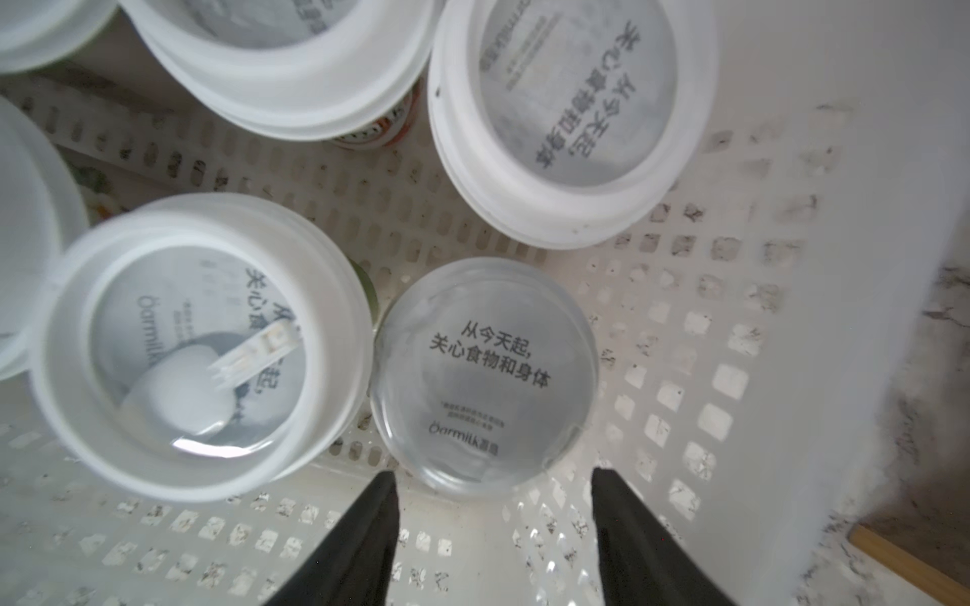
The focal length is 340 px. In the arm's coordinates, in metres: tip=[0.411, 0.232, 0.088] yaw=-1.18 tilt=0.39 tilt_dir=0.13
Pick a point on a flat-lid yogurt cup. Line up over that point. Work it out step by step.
Flat-lid yogurt cup: pixel (485, 377)
Where the gripper would land: (485, 470)
Error right in the picture ≈ 0.000 m
Error up in the picture ≈ 0.027 m
Picture right, in the arm's axes = (cos(yaw), sin(yaw)) = (cos(-1.18), sin(-1.18)) = (0.381, -0.925)
Picture up, in the arm's axes = (-sin(yaw), cos(yaw)) = (0.925, 0.381)
Move = error right × picture right + error up × picture up = 0.000 × (0.381, -0.925) + 0.027 × (0.925, 0.381) = (0.025, 0.010) m
Target = tip + move = (0.411, 0.232) + (0.025, 0.010) = (0.436, 0.242) m
Distance to move = √(0.025² + 0.010²) = 0.027 m
Already lined up (within 0.02 m)? 0.027 ≥ 0.02, so no
